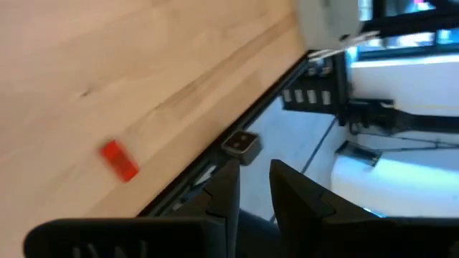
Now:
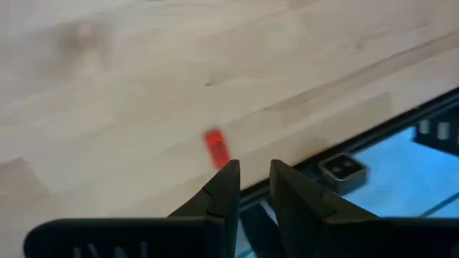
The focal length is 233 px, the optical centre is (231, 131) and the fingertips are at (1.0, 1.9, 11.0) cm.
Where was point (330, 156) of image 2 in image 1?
[228, 136]
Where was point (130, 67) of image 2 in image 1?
out of view
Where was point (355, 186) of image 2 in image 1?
[256, 153]
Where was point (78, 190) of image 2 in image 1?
out of view
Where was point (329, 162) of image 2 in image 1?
[228, 140]
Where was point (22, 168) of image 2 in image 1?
out of view
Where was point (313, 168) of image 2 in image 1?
[218, 150]
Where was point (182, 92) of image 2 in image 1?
[54, 108]
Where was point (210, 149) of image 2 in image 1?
[110, 162]
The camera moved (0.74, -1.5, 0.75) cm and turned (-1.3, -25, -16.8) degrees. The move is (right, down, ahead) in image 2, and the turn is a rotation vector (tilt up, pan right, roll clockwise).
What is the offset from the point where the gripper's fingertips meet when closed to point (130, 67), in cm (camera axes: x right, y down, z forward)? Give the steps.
Same point in image 1: out of view, so can't triangulate
Estimated depth ≈ 22.2 cm
Right of the camera = (x - centre x) * depth / focal length = (130 - 231) * 22.2 / 233 = -9.6 cm
Down from the camera = (y - centre y) * depth / focal length = (67 - 131) * 22.2 / 233 = -6.1 cm
From the fingertips = (right, down, depth) - fingertips = (-9.6, -6.1, 22.2) - (1.0, 1.9, 11.0) = (-10.6, -8.0, 11.2) cm
Would closing now pinch that exact spot? no
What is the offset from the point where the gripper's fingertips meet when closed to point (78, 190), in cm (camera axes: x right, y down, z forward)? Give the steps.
Same point in image 1: out of view, so can't triangulate
Estimated depth ≈ 24.1 cm
Right of the camera ≈ -16.0 cm
Down from the camera ≈ 6.2 cm
From the fingertips = (right, down, depth) - fingertips = (-16.0, 6.2, 24.1) - (1.0, 1.9, 11.0) = (-17.0, 4.3, 13.1) cm
Would closing now pinch that exact spot? no
